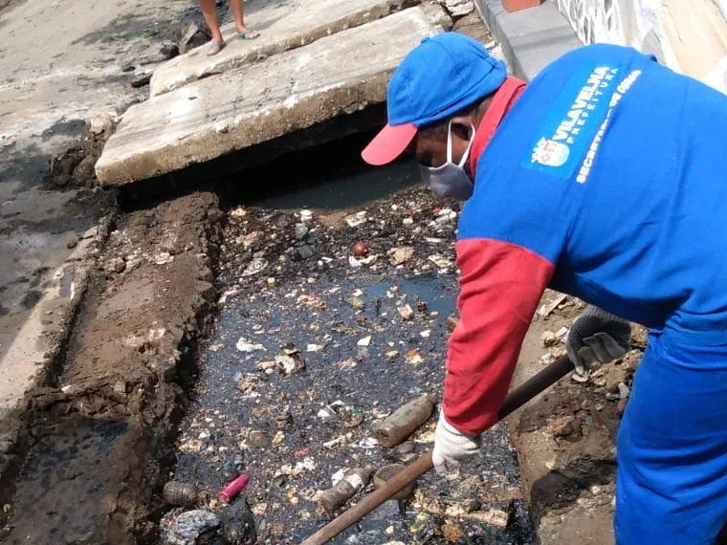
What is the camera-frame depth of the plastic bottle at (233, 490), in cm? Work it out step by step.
Opposite edges: (219, 500), (249, 476)
Physical size parallel to the image plane ≈ 16.0 cm
Size in the image = √((249 − 219)² + (500 − 476)²) = 38 px
Focal length ≈ 780 px
Depth = focal length × physical size ÷ size in the image = 780 × 16.0 ÷ 38 = 328.4 cm
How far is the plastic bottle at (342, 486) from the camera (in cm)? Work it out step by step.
Opposite edges: (323, 510), (371, 466)
Physical size parallel to the image plane ≈ 25.4 cm
Size in the image = √((371 − 323)² + (510 − 466)²) = 65 px
Depth = focal length × physical size ÷ size in the image = 780 × 25.4 ÷ 65 = 304.8 cm
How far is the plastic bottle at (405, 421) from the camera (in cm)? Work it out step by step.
Opposite edges: (377, 440), (436, 399)
Physical size parallel to the image plane ≈ 29.8 cm
Size in the image = √((436 − 377)² + (440 − 399)²) = 72 px
Depth = focal length × physical size ÷ size in the image = 780 × 29.8 ÷ 72 = 322.8 cm
